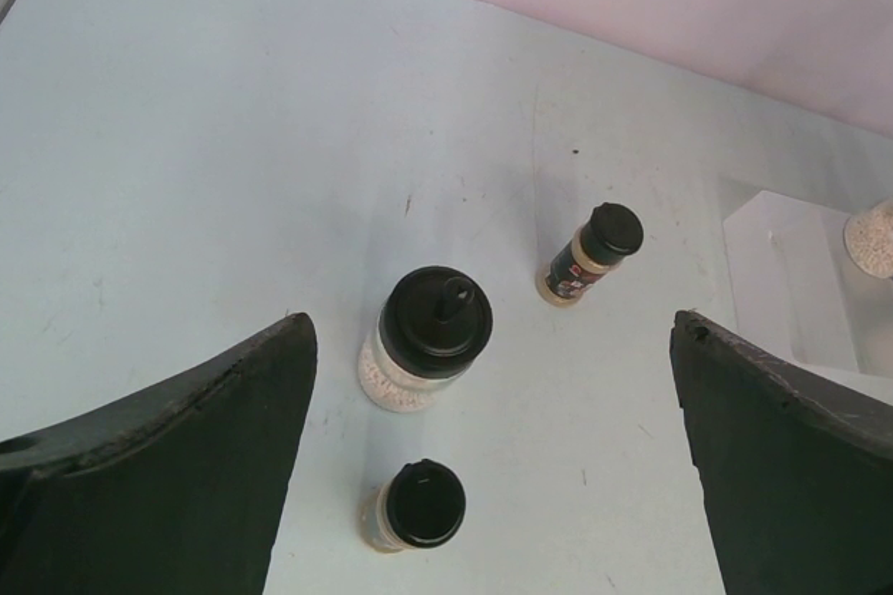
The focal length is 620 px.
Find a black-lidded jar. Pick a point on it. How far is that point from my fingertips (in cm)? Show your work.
Where the fingertips would meet: pixel (492, 327), depth ≈ 14.9 cm
Black-lidded jar: pixel (608, 237), depth ≈ 42.2 cm
Ahead = object depth - fingertip depth = 42.2 - 14.9 = 27.3 cm
Right of the fingertips ≈ 7.6 cm
Down from the fingertips ≈ -2.9 cm
Straight-line distance = √(ahead² + right² + down²) = √(27.3² + 7.6² + (-2.9)²) = 28.5 cm
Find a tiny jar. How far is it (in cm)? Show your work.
Pixel: (413, 509)
Edges: (387, 481), (442, 544)
Apparent size = √((442 - 387)² + (544 - 481)²) = 84 px
Physical size ≈ 4.0 cm
Distance = focal length · physical size / apparent size = 620 · 4.0 / 84 = 29.5 cm
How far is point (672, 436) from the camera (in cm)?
48.9
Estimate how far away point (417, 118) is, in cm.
54.6
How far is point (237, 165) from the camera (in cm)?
46.6
